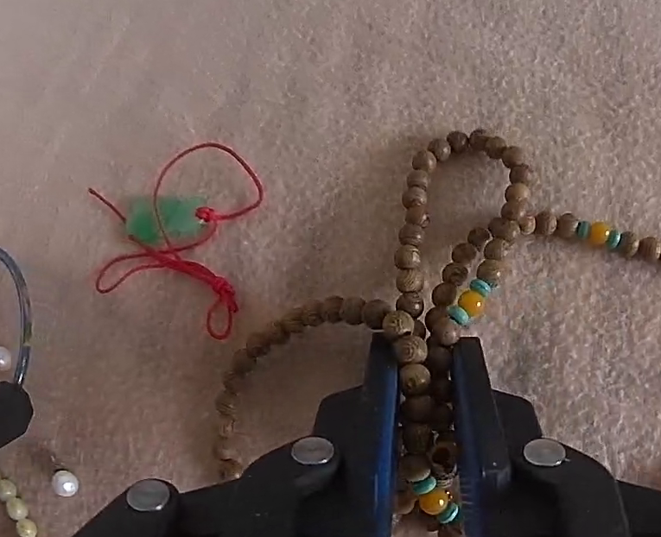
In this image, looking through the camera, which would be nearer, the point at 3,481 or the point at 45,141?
the point at 3,481

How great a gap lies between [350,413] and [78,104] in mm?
178

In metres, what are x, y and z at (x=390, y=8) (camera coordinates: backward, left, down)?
(-0.178, -0.020, -0.095)

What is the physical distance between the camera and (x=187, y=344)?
0.153 m

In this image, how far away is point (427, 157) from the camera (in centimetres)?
14.9

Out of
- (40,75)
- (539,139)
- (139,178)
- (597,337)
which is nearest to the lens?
(597,337)

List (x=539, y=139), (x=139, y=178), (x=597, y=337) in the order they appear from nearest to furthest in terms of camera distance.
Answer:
(x=597, y=337) → (x=539, y=139) → (x=139, y=178)

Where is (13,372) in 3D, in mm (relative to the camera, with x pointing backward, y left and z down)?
(-166, 116, 40)

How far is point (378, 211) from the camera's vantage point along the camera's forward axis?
0.499ft

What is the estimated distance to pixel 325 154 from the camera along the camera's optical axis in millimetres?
163

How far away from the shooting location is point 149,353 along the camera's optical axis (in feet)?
0.509

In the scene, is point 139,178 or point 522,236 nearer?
point 522,236

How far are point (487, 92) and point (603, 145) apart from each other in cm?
4.1

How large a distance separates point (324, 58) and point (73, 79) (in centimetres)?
11.7

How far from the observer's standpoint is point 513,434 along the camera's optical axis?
86mm

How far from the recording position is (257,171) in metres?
0.166

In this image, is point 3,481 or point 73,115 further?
point 73,115

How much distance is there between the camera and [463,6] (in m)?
0.171

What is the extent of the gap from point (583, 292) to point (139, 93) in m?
0.173

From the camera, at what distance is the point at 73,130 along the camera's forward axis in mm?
194

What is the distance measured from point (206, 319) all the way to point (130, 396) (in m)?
0.035

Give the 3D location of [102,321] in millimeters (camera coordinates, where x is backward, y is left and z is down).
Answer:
(-163, 75, 19)

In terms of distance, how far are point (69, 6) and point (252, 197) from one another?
0.171 metres
